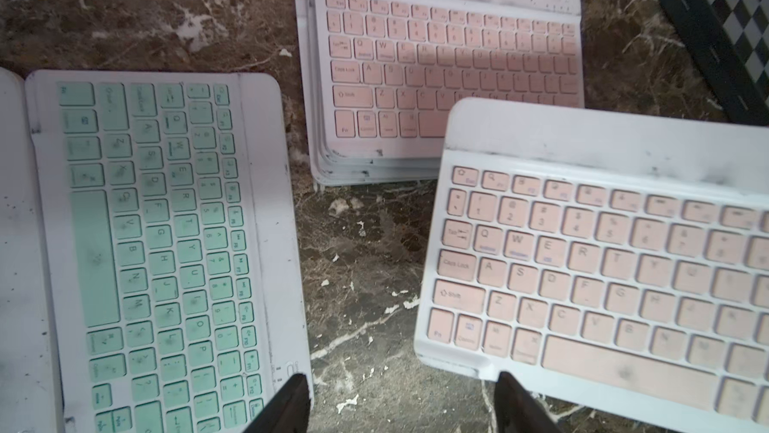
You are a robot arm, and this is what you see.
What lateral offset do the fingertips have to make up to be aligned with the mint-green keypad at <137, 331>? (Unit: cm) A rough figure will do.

17 left

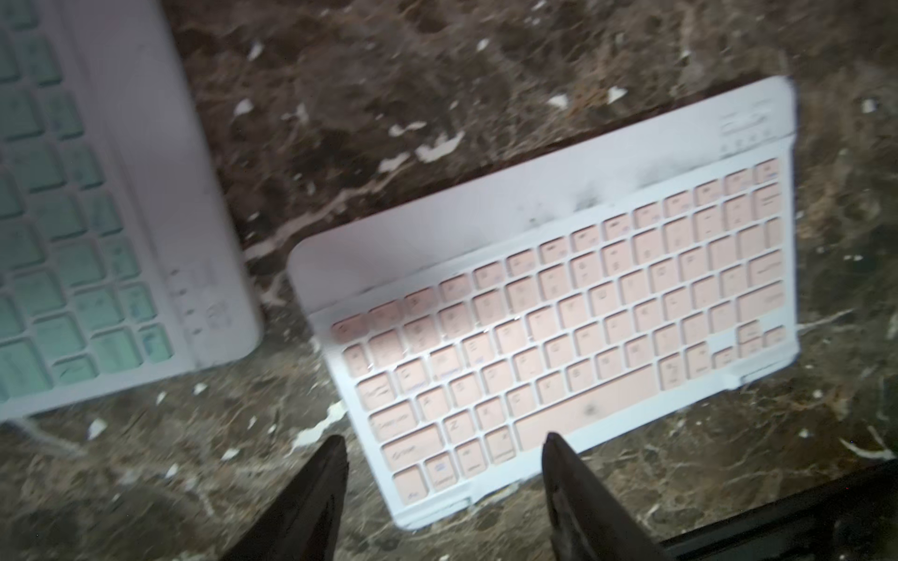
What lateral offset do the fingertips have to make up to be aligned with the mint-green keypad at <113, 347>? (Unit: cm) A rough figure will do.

13 left

